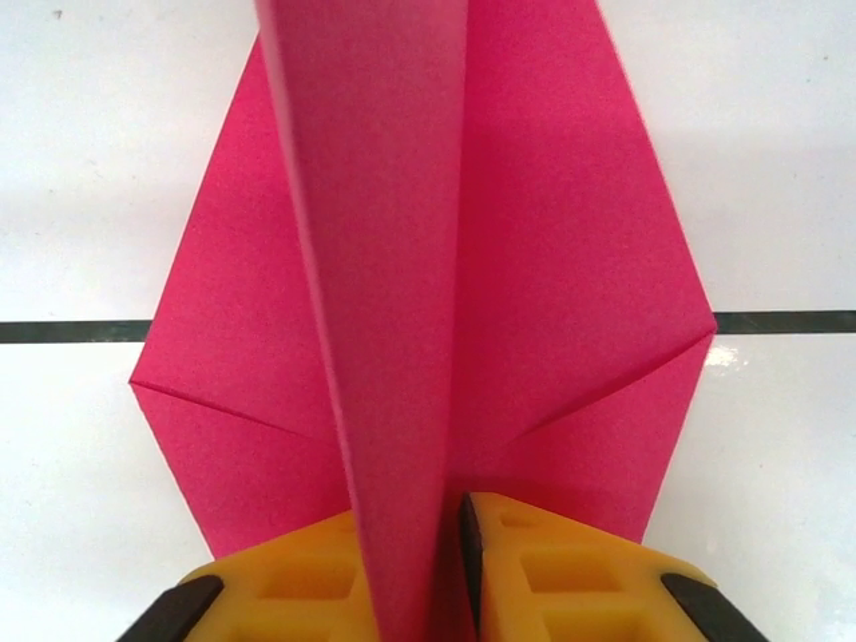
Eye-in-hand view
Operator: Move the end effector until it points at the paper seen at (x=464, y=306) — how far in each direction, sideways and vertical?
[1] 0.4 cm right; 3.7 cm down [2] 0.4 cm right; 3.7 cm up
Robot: 2
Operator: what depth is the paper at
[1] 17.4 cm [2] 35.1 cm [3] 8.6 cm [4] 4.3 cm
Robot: 3
